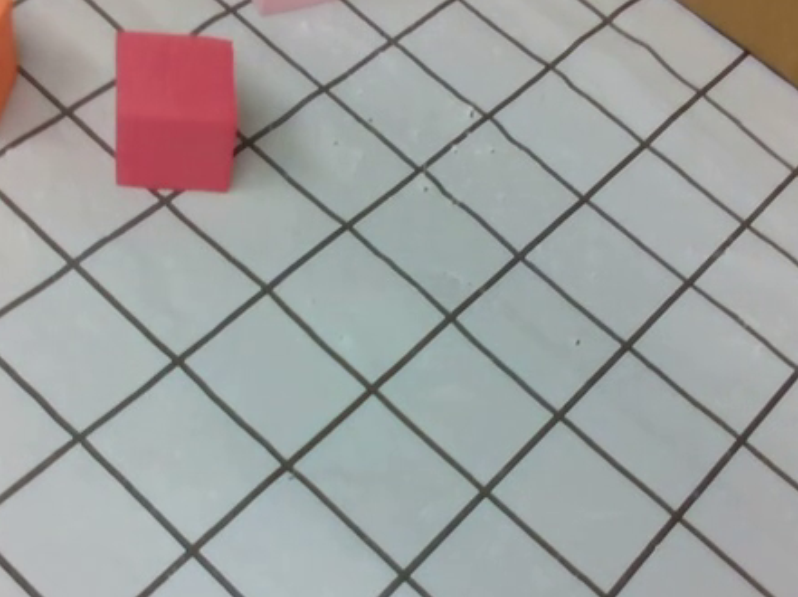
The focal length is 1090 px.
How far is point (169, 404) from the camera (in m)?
0.34
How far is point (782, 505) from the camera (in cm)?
36.0
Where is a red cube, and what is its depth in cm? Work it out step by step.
Pixel: (176, 111)
Opposite edges: (174, 189), (178, 37)
Size in pixels = √((178 − 174)² + (189 − 37)²) = 152 px
Physical size ≈ 4.8 cm
Distance from the camera = focal length × physical size / size in pixels = 1090 × 4.8 / 152 = 34.4 cm
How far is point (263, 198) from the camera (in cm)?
38.0
